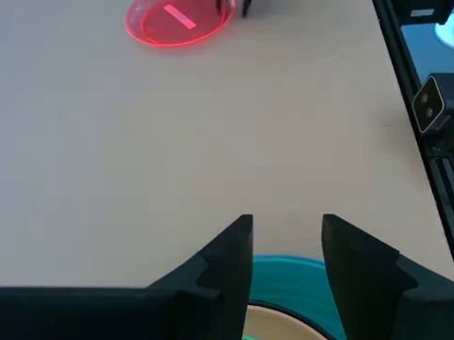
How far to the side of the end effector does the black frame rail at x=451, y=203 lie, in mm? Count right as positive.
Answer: +173
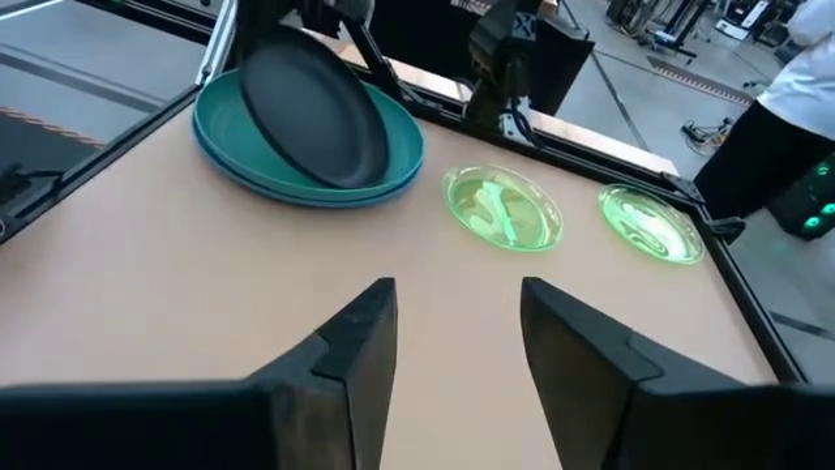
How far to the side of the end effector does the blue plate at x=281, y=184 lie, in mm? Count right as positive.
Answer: -138
